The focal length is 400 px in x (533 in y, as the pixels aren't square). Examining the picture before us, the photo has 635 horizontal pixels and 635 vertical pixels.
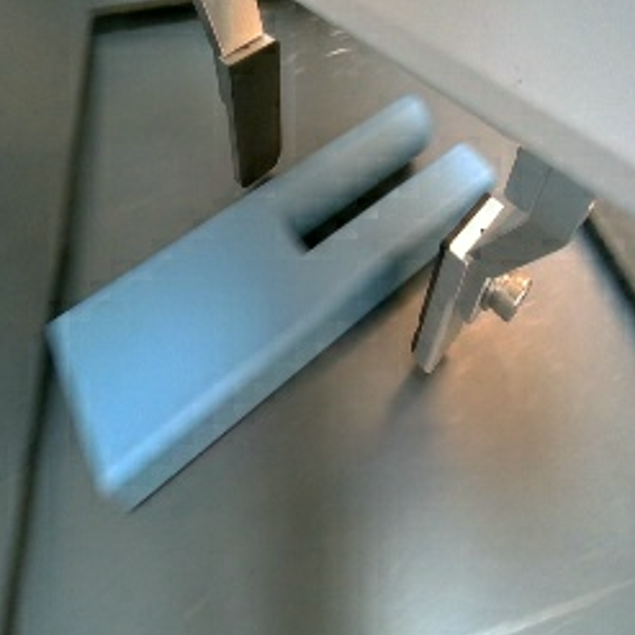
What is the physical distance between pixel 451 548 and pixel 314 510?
0.039m

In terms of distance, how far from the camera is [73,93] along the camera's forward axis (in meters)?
0.185

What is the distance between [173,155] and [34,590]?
135mm

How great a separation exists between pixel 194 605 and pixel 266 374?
0.051m

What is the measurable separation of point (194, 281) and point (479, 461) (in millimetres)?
98

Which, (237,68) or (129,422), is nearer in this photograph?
(129,422)

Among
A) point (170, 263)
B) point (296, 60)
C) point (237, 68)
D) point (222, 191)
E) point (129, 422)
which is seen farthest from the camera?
point (296, 60)

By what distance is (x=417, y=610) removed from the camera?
107mm

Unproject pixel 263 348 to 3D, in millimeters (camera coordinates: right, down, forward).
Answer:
(-16, 7, 118)

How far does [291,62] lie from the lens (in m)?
0.214

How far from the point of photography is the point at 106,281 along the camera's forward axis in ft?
0.496

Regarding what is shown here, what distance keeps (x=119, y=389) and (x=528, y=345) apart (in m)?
0.134

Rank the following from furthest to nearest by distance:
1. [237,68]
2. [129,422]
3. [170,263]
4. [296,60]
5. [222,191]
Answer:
[296,60], [222,191], [237,68], [170,263], [129,422]

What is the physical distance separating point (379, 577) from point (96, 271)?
130mm

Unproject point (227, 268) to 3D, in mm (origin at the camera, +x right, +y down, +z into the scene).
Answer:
(-29, -12, 129)

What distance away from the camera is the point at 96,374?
0.114 m

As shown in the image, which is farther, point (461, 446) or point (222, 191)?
point (222, 191)

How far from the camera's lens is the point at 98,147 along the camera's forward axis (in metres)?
0.184

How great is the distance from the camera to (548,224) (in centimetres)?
9.3

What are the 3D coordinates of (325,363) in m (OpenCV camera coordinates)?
(0.003, 0.012, 0.138)

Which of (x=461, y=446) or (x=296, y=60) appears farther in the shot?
(x=296, y=60)

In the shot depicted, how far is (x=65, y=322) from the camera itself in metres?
0.121

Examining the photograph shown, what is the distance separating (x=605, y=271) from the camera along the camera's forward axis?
6.18 inches
